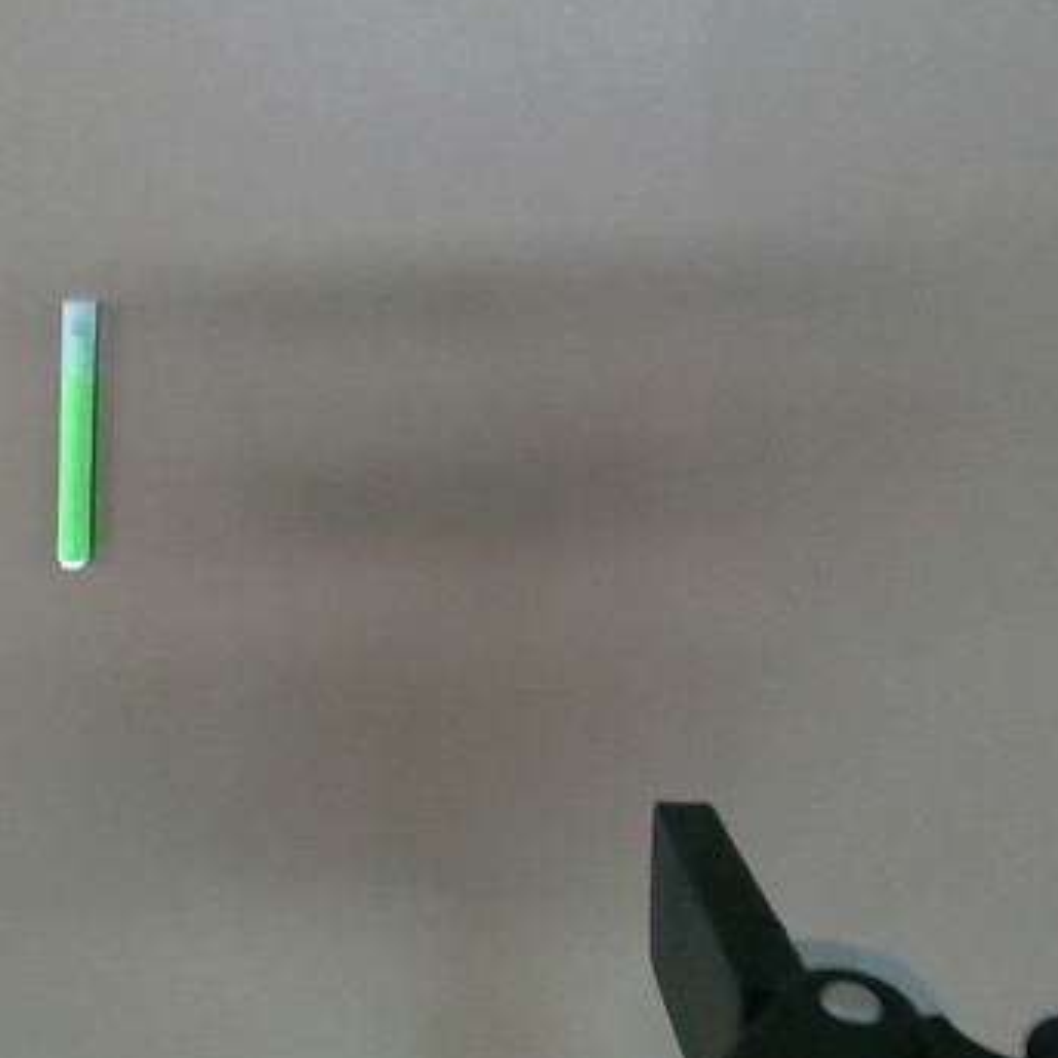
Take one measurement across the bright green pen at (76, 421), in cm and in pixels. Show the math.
Actual size ~ 13.4 cm
Edges: (74, 569), (79, 300)
Size in the image = sqrt((79 - 74)**2 + (569 - 300)**2) = 269 px
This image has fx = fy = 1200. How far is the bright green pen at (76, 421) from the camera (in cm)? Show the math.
Distance = focal length * actual size / size in the image = 1200 * 13.4 / 269 = 59.8 cm
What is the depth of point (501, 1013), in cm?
64.3
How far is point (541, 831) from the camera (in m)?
0.61
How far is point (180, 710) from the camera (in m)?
0.61
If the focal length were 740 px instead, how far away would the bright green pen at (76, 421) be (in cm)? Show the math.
Distance = focal length * actual size / size in the image = 740 * 13.4 / 269 = 36.9 cm
